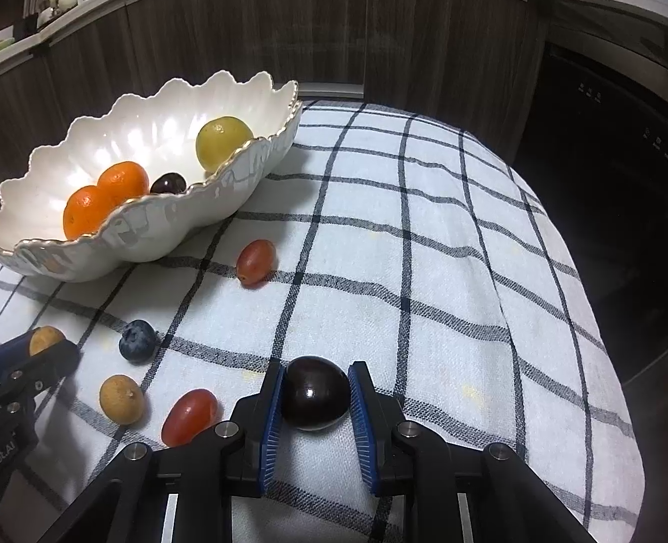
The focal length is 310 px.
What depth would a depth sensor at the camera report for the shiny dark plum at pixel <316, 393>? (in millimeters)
104 millimeters
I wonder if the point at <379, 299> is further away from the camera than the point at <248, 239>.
no
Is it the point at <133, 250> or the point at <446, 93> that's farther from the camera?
the point at <446, 93>
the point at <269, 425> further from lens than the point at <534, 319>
no
